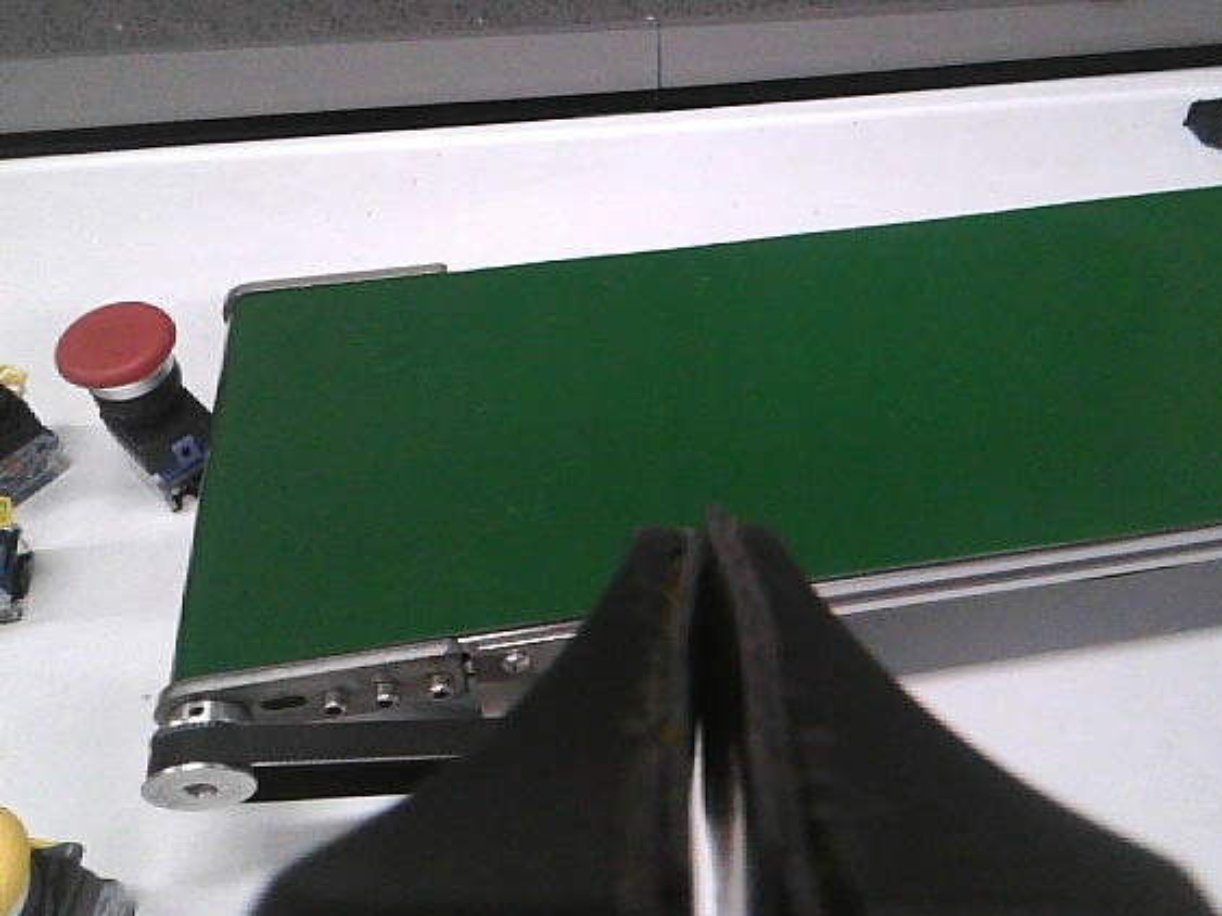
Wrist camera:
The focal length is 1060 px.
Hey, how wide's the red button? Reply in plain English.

The red button is approximately 3.7 cm in width.

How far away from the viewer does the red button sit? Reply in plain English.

Measured from the camera, the red button is 36.2 cm away.

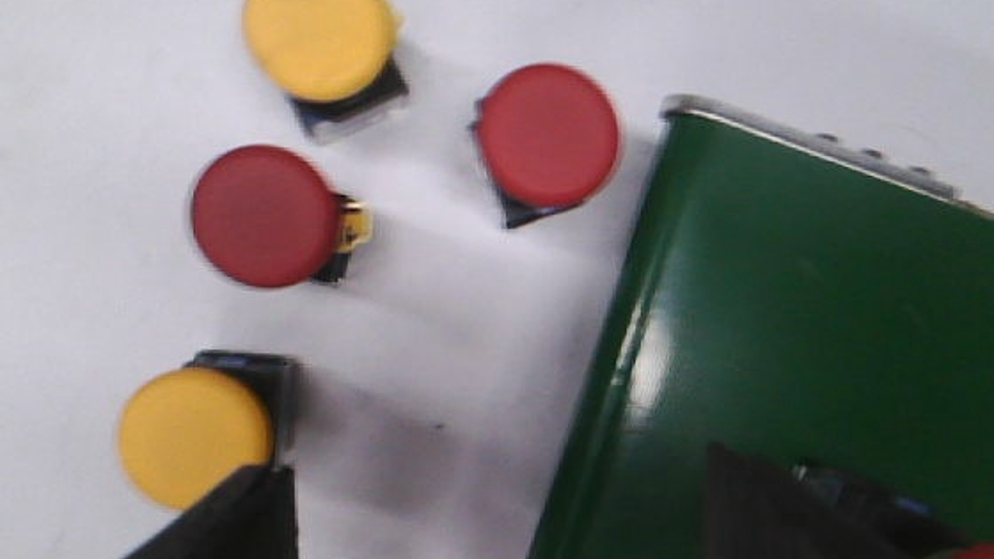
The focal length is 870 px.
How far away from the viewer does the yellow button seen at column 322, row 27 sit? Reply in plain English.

Measured from the camera, the yellow button seen at column 322, row 27 is 22.5 cm away.

